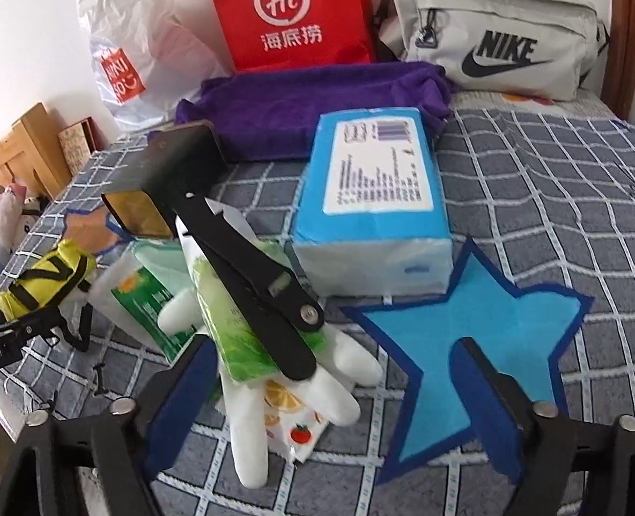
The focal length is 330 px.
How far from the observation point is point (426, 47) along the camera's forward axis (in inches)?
15.04

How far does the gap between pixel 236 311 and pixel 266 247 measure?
0.046 metres

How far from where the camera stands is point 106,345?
0.226 meters

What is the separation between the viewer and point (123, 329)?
221mm

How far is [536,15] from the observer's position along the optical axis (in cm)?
29.4

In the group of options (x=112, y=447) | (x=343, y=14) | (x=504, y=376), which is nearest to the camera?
(x=112, y=447)

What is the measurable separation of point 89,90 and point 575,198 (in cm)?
103.8

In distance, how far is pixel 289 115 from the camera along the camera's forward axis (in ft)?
1.360

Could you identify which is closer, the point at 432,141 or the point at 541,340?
the point at 541,340

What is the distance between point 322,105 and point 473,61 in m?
0.227

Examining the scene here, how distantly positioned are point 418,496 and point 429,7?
52.9 cm

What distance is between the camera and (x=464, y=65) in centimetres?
37.5

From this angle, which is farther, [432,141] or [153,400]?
[432,141]

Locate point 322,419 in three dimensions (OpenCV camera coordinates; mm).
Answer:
(2, 89, 167)

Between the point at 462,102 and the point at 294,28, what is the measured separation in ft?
0.885

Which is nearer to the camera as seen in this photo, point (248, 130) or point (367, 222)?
point (367, 222)

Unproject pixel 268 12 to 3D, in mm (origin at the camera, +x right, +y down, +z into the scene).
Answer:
(-79, -367, 394)

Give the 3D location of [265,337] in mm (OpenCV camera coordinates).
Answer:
(-27, 41, 165)

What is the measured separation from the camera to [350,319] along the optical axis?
20.5cm

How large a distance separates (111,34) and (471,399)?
0.603m

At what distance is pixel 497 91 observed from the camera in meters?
0.393

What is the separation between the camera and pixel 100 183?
433mm

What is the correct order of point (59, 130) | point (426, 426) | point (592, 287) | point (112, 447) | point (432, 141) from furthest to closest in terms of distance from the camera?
point (59, 130)
point (432, 141)
point (592, 287)
point (426, 426)
point (112, 447)
